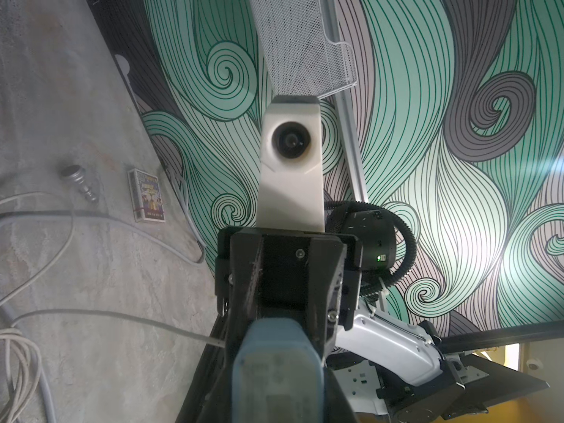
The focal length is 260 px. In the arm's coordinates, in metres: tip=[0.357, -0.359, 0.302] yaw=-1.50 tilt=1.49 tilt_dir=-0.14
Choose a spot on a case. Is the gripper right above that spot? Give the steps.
Case: at (279, 386)
Going straight down, the gripper lands: left of the picture
Gap right in the picture ≈ -0.013 m (measured in the arm's xy plane; from this camera angle, the point appears right of the landing spot)
Gap up in the picture ≈ -0.009 m
Picture right, in the arm's axes = (cos(yaw), sin(yaw)) = (cos(-1.50), sin(-1.50)) = (0.071, -0.997)
Picture up, in the arm's axes = (-sin(yaw), cos(yaw)) = (0.997, 0.071)
Move = gap right × picture right + gap up × picture up = -0.013 × (0.071, -0.997) + (-0.009) × (0.997, 0.071) = (-0.010, 0.012) m
Target = tip + move = (0.357, -0.359) + (-0.010, 0.012) = (0.347, -0.347) m
Length of the move = √((-0.010)² + 0.012²) = 0.016 m
Lined up (within 0.02 m)? 0.016 < 0.02, so yes
